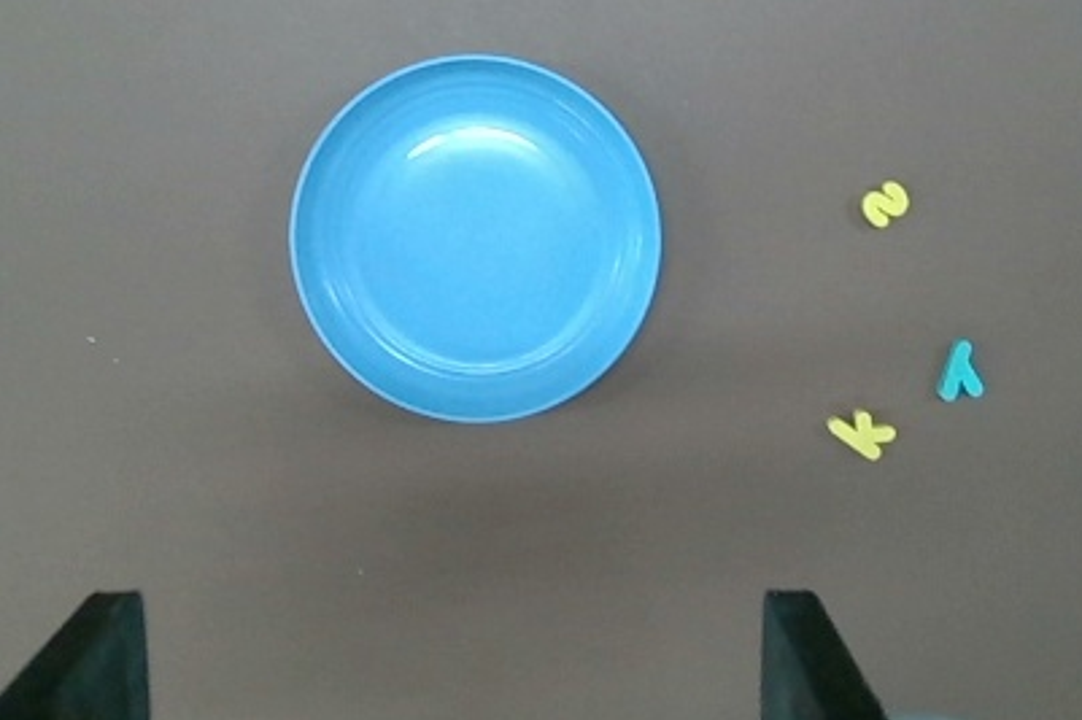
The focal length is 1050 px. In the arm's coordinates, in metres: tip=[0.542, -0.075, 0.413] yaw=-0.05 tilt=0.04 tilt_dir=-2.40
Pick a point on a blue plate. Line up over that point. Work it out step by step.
Blue plate: at (476, 238)
Going straight down, the gripper lands at: (525, 246)
Offset right in the image ~ -0.027 m
Offset up in the image ~ 0.005 m
Image right, in the arm's axes = (cos(yaw), sin(yaw)) = (cos(-0.05), sin(-0.05)) = (0.999, -0.050)
Image up, in the arm's axes = (-sin(yaw), cos(yaw)) = (0.050, 0.999)
Move = offset right * image right + offset up * image up = -0.027 * (0.999, -0.050) + 0.005 * (0.050, 0.999) = (-0.027, 0.006) m
Target = tip + move = (0.542, -0.075) + (-0.027, 0.006) = (0.515, -0.069) m
Distance to move = sqrt((-0.027)**2 + 0.006**2) = 0.028 m
Lined up already (within 0.02 m)? 0.028 >= 0.02, so no
